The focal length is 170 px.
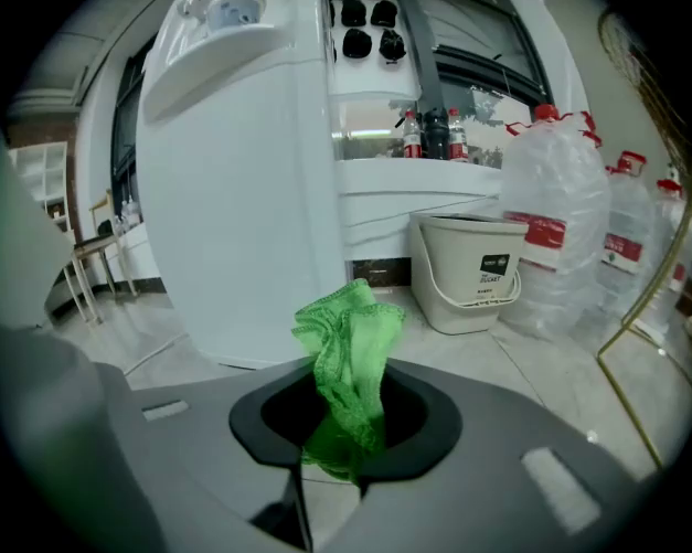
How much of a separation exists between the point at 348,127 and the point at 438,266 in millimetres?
736

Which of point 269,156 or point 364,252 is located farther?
point 364,252

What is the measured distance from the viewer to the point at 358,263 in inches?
18.95

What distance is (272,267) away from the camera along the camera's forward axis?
6.40 inches

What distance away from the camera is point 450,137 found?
394 mm

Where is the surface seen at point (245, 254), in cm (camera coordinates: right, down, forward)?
(-10.5, -2.3, 15.8)

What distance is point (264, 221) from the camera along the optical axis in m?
0.14

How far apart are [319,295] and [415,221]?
0.28m

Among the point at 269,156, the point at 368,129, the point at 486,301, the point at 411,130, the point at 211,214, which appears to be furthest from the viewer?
the point at 368,129

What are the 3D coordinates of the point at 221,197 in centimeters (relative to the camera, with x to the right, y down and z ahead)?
(-12.2, -7.8, 13.2)

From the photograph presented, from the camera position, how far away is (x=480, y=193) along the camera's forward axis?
15.27 inches

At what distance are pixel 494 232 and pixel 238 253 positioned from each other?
1.121 ft

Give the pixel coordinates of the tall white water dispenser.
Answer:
(246,219)

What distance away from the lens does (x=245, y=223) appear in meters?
0.14

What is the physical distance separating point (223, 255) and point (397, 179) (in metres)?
0.44

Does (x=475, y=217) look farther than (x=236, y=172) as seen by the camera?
Yes

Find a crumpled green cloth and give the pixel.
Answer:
[350, 351]

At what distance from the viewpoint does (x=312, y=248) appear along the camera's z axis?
15.3 centimetres

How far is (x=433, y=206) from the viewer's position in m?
0.41
